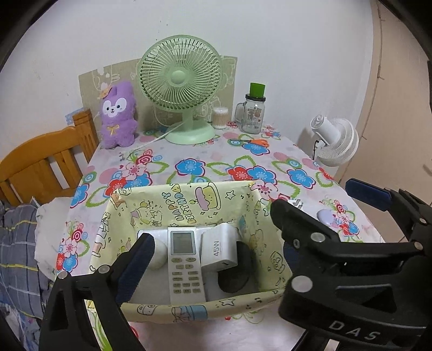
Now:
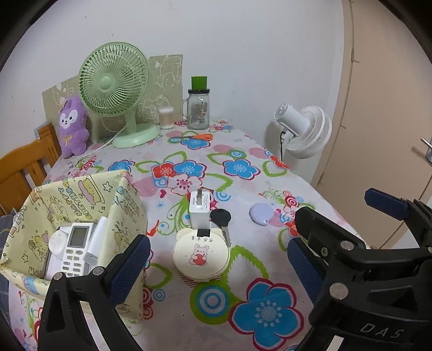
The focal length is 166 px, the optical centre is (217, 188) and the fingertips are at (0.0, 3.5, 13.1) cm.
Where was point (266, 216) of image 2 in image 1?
[329, 220]
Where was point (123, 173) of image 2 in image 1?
[252, 185]
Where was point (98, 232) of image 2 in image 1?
[227, 238]
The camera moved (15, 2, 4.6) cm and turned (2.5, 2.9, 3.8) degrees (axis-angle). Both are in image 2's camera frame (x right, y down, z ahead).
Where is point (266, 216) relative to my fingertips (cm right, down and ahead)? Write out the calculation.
Match in image 1: (329, 220)
Lens distortion: too large to triangulate
Depth ≈ 25.0 cm
Right of the camera ≈ 7.6 cm
Down from the camera ≈ 4.4 cm
Offset = (right, down, depth) - fingertips = (7.6, 4.4, 25.0) - (0.0, 3.5, 13.1) = (7.6, 0.9, 11.9) cm
Between the fingers? no
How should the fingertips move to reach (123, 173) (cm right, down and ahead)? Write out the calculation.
Match in image 1: (252, 185)
Lens distortion: too large to triangulate
Depth ≈ 17.6 cm
Right of the camera ≈ -11.3 cm
Down from the camera ≈ -1.9 cm
Offset = (right, down, depth) - fingertips = (-11.3, -1.9, 17.6) - (0.0, 3.5, 13.1) = (-11.3, -5.4, 4.5) cm
Between the fingers? no
